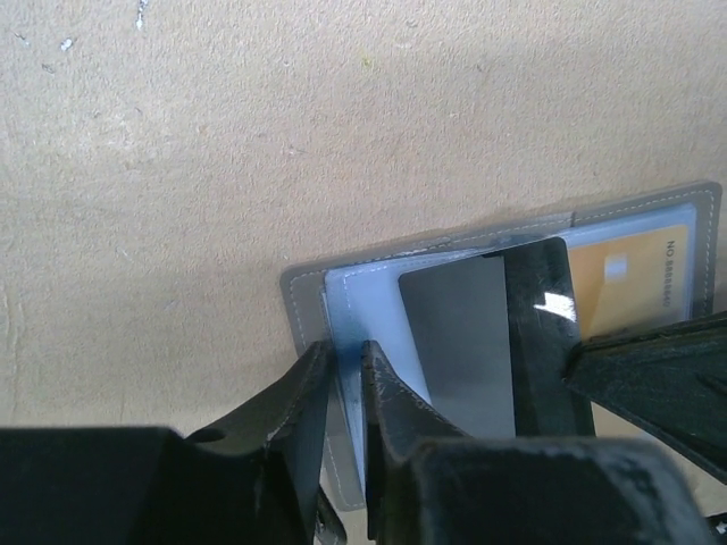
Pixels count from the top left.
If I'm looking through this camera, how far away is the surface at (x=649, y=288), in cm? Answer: 16.2 centimetres
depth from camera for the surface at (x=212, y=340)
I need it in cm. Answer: 14.8 centimetres
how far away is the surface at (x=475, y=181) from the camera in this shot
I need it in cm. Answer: 14.6 centimetres
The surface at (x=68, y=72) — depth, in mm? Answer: 119 millimetres
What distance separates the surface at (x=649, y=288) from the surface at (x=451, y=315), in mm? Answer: 77 millimetres
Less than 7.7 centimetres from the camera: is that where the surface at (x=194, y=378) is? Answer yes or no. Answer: no
